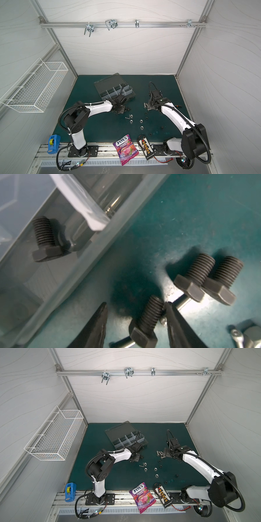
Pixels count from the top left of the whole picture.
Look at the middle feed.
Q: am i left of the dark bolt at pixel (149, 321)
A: yep
